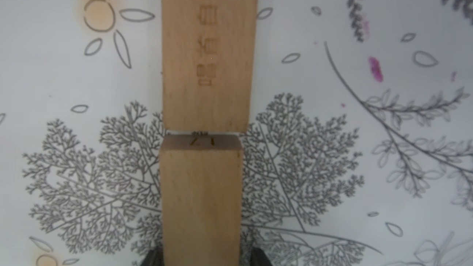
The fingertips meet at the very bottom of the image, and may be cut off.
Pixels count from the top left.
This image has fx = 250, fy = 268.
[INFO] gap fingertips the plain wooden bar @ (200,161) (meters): 0.046
